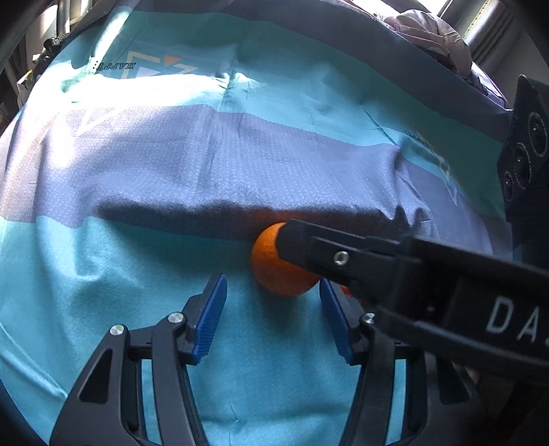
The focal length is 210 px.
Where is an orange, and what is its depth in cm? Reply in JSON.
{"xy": [270, 267], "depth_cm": 11.3}
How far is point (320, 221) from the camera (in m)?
0.144
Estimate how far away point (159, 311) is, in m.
0.106
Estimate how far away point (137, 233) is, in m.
0.108
